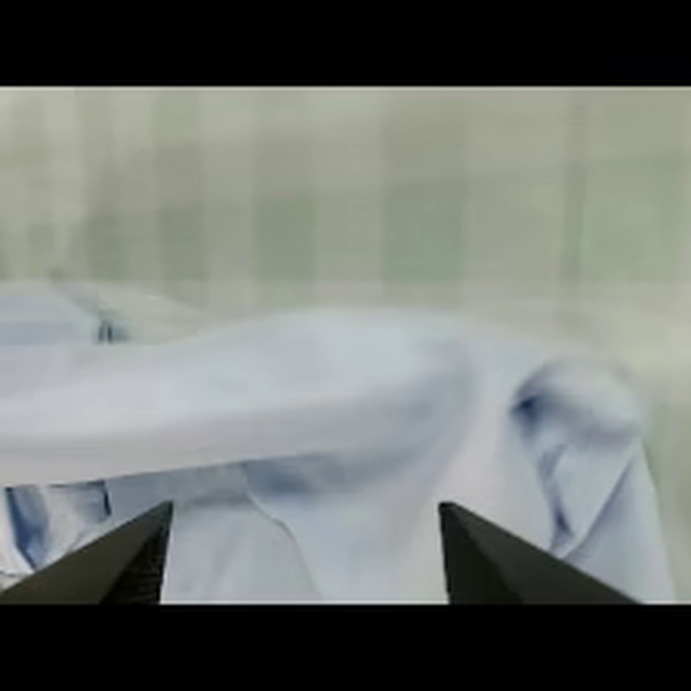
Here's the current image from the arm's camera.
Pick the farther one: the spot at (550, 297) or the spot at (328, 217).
The spot at (328, 217).

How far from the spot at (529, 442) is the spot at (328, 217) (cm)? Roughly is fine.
13 cm.

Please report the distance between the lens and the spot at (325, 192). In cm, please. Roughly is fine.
32 cm.

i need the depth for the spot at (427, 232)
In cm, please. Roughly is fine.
29 cm.

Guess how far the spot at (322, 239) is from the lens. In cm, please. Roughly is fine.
32 cm.

